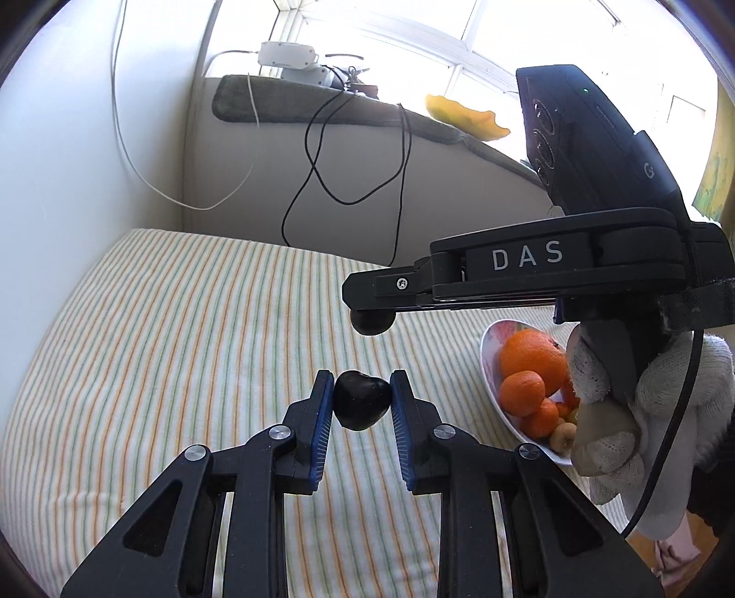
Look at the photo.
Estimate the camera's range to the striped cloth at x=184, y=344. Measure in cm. 19 centimetres
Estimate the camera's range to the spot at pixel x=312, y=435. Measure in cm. 8 centimetres
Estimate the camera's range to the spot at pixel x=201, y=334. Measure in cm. 20 centimetres
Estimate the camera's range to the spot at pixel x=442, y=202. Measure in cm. 50 centimetres
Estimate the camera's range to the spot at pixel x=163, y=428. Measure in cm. 13 centimetres
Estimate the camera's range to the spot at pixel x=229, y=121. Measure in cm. 34 centimetres
